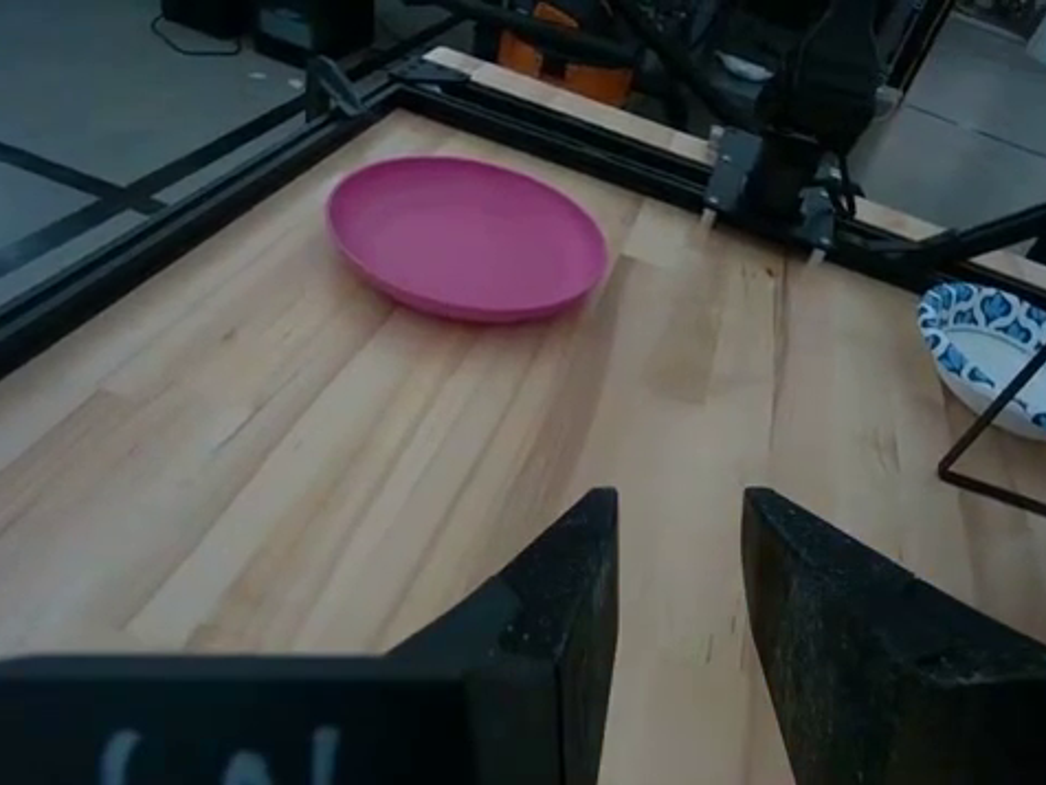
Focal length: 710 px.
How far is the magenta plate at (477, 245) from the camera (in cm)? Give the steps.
Actual span ≈ 19.2 cm
Opposite edges: (330, 220), (604, 259)
Span in the image = √((604 - 330)² + (259 - 220)²) = 277 px
Depth = focal length · actual span / span in the image = 710 · 19.2 / 277 = 49.2 cm
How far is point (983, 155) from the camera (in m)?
3.949
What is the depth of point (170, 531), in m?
0.311
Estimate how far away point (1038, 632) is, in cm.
40.7
